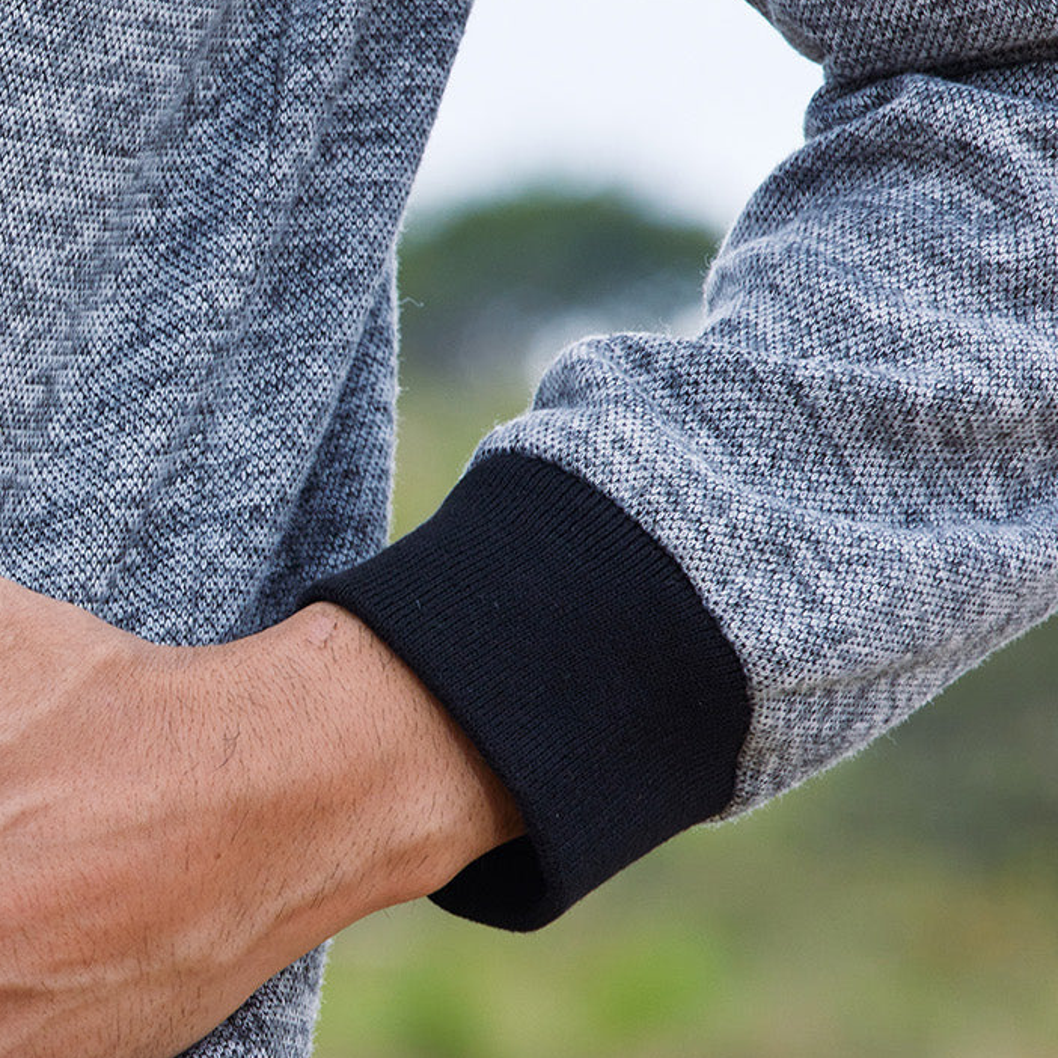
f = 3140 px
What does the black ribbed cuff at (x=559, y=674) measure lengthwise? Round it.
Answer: about 8cm
